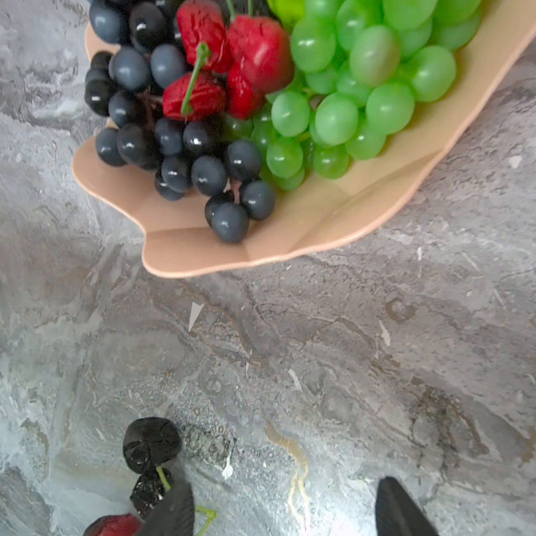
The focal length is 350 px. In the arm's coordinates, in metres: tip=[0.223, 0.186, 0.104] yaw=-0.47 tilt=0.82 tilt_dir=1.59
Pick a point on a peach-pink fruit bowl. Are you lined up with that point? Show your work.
Peach-pink fruit bowl: pixel (292, 233)
Spot straight below the gripper: (359, 447)
Error right in the picture ≈ -0.015 m
Error up in the picture ≈ 0.094 m
Picture right, in the arm's axes = (cos(yaw), sin(yaw)) = (cos(-0.47), sin(-0.47)) = (0.892, -0.453)
Picture up, in the arm's axes = (-sin(yaw), cos(yaw)) = (0.453, 0.892)
Move = error right × picture right + error up × picture up = -0.015 × (0.892, -0.453) + 0.094 × (0.453, 0.892) = (0.029, 0.091) m
Goal = tip + move = (0.223, 0.186) + (0.029, 0.091) = (0.252, 0.277) m
Distance to move = √(0.029² + 0.091²) = 0.096 m
Lined up (within 0.02 m)? 0.096 ≥ 0.02, so no
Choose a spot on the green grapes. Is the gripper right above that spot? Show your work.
Green grapes: pixel (362, 87)
Spot straight below the gripper: (359, 447)
Error right in the picture ≈ 0.025 m
Error up in the picture ≈ 0.138 m
Picture right, in the arm's axes = (cos(yaw), sin(yaw)) = (cos(-0.47), sin(-0.47)) = (0.892, -0.453)
Picture up, in the arm's axes = (-sin(yaw), cos(yaw)) = (0.453, 0.892)
Move = error right × picture right + error up × picture up = 0.025 × (0.892, -0.453) + 0.138 × (0.453, 0.892) = (0.085, 0.112) m
Goal = tip + move = (0.223, 0.186) + (0.085, 0.112) = (0.308, 0.298) m
Distance to move = √(0.085² + 0.112²) = 0.141 m
Lined up (within 0.02 m)? 0.141 ≥ 0.02, so no
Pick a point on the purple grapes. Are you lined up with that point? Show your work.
Purple grapes: pixel (179, 152)
Spot straight below the gripper: (359, 447)
Error right in the picture ≈ -0.070 m
Error up in the picture ≈ 0.140 m
Picture right, in the arm's axes = (cos(yaw), sin(yaw)) = (cos(-0.47), sin(-0.47)) = (0.892, -0.453)
Picture up, in the arm's axes = (-sin(yaw), cos(yaw)) = (0.453, 0.892)
Move = error right × picture right + error up × picture up = -0.070 × (0.892, -0.453) + 0.140 × (0.453, 0.892) = (0.001, 0.157) m
Goal = tip + move = (0.223, 0.186) + (0.001, 0.157) = (0.224, 0.343) m
Distance to move = √(0.001² + 0.157²) = 0.157 m
Lined up (within 0.02 m)? 0.157 ≥ 0.02, so no
